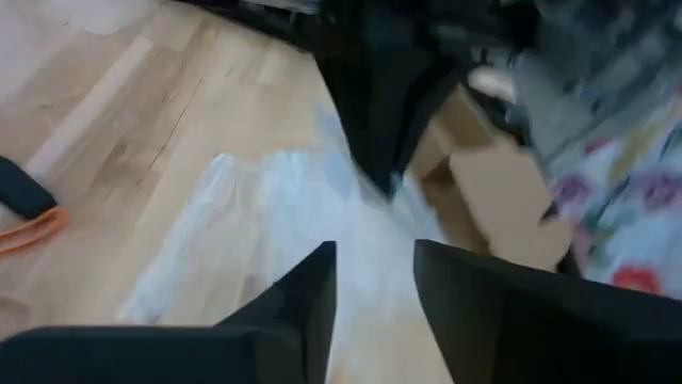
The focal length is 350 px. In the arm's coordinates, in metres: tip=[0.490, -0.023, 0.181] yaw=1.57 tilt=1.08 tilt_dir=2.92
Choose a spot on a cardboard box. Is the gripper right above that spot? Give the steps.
Cardboard box: at (488, 196)
Spot straight below the gripper: (259, 371)
Gap right in the image ≈ 0.216 m
Gap up in the image ≈ 0.184 m
Image right, in the arm's axes = (cos(yaw), sin(yaw)) = (cos(1.57), sin(1.57)) = (0.001, 1.000)
Image up, in the arm's axes = (-sin(yaw), cos(yaw)) = (-1.000, 0.001)
Move = gap right × image right + gap up × image up = 0.216 × (0.001, 1.000) + 0.184 × (-1.000, 0.001) = (-0.184, 0.216) m
Goal = tip + move = (0.490, -0.023) + (-0.184, 0.216) = (0.306, 0.193) m
Length of the move = √((-0.184)² + 0.216²) = 0.284 m
Lined up (within 0.02 m)? 0.284 ≥ 0.02, so no
